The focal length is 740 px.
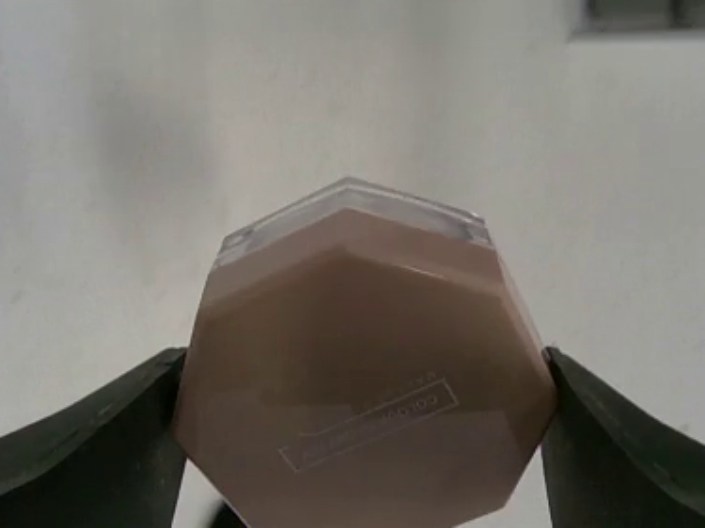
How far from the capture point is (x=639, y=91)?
358 mm

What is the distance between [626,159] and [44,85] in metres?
0.264

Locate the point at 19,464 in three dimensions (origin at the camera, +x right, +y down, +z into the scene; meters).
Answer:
(-0.039, 0.024, 0.088)

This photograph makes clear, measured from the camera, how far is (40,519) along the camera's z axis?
0.281 feet

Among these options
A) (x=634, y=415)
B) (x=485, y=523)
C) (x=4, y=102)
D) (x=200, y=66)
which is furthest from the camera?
(x=485, y=523)

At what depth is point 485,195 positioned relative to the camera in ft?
1.103

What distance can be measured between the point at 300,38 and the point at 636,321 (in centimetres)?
23.6

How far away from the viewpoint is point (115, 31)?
0.261 meters

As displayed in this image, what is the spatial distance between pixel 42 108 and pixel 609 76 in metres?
0.248

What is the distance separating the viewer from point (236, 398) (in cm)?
12.6

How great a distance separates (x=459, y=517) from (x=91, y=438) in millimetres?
71

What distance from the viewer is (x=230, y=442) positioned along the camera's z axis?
0.129 m

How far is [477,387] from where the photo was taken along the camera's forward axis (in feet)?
0.409

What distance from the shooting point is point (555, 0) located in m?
0.327

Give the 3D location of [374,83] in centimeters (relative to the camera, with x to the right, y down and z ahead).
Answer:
(0.9, -7.3, 30.3)

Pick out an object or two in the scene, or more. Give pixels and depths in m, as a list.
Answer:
- brownish-pink octagonal jar (355, 387): 0.125 m

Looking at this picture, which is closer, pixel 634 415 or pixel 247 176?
pixel 634 415

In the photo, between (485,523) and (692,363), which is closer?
(485,523)
